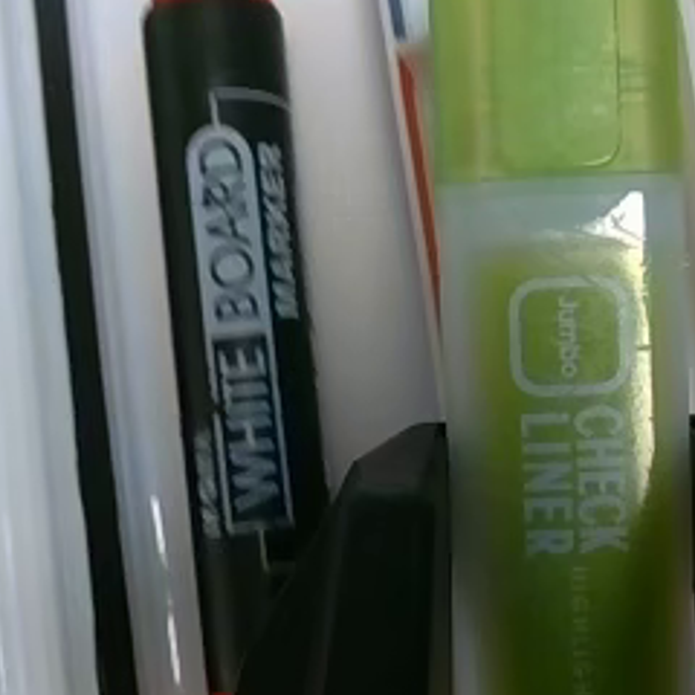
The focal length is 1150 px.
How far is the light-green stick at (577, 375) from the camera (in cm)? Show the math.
True size ≈ 2.4 cm
Edges: (446, 380), (686, 371)
Apparent size = sqrt((686 - 446)^2 + (380 - 371)^2) = 240 px
Distance from the camera = focal length * true size / apparent size = 1150 * 2.4 / 240 = 11.5 cm
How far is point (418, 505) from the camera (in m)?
0.100
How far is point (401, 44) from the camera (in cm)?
15.2
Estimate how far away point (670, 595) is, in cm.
11.4
